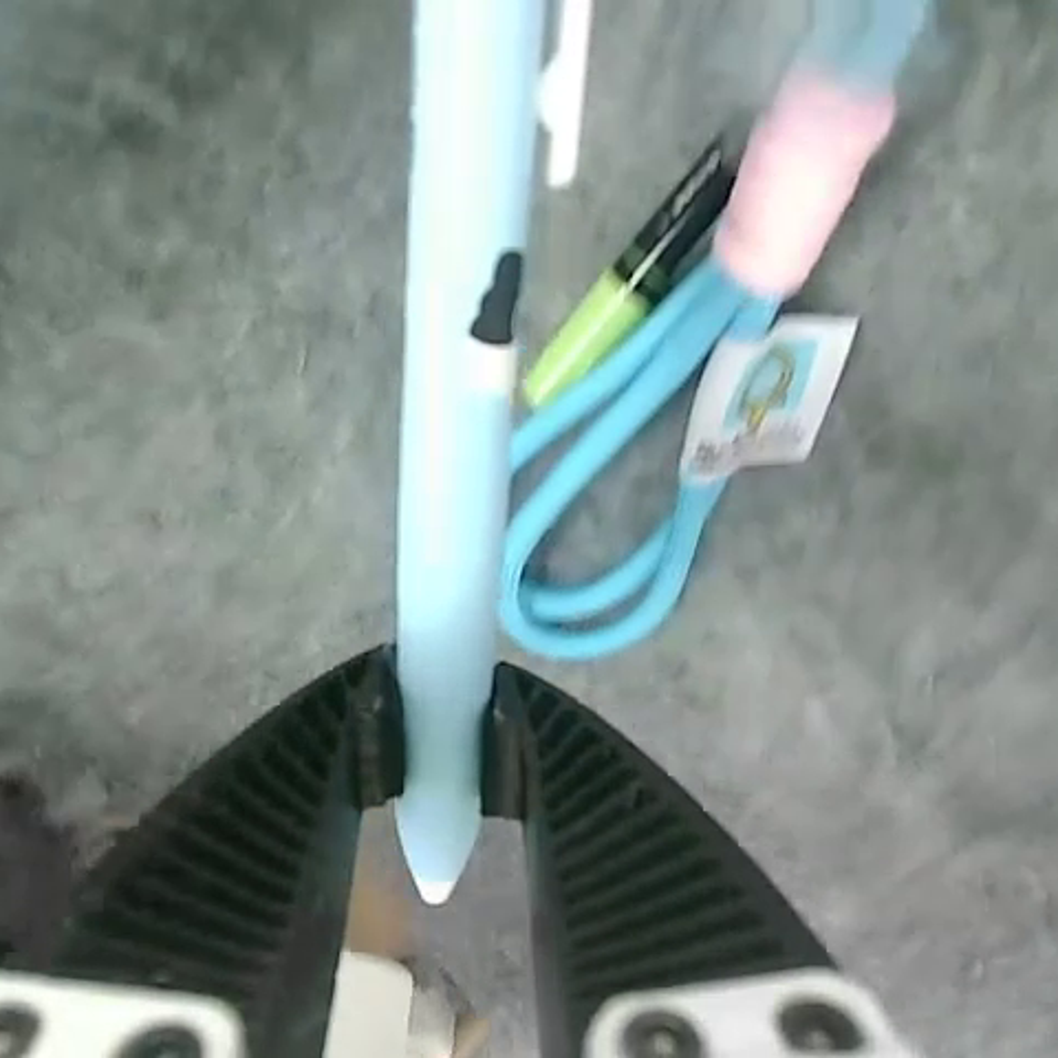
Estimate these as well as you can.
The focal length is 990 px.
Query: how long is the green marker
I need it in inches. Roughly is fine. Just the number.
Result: 2
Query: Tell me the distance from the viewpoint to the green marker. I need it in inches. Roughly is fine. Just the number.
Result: 7
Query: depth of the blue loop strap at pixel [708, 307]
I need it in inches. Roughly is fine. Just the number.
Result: 7
